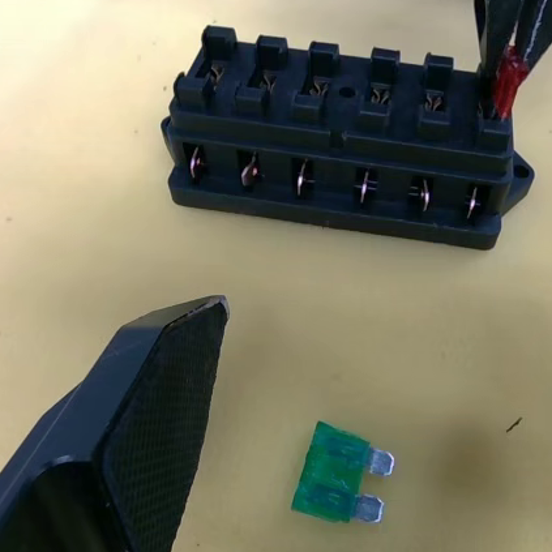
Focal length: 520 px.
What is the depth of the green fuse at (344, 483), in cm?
9.9
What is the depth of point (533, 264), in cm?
14.0
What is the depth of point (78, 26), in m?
0.20
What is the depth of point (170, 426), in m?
0.07
